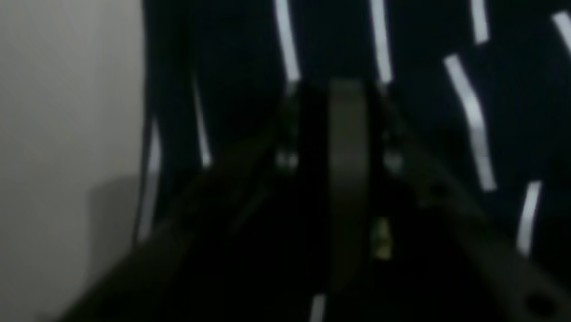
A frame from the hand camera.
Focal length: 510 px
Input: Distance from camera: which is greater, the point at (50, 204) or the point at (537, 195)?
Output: The point at (50, 204)
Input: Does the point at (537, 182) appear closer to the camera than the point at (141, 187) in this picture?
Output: Yes
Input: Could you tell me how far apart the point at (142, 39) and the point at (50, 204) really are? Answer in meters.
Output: 0.061 m
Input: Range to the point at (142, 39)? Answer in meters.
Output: 0.153 m
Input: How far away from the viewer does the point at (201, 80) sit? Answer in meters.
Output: 0.145 m
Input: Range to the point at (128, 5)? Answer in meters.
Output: 0.153 m
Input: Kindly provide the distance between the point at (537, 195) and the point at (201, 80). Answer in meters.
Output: 0.098 m
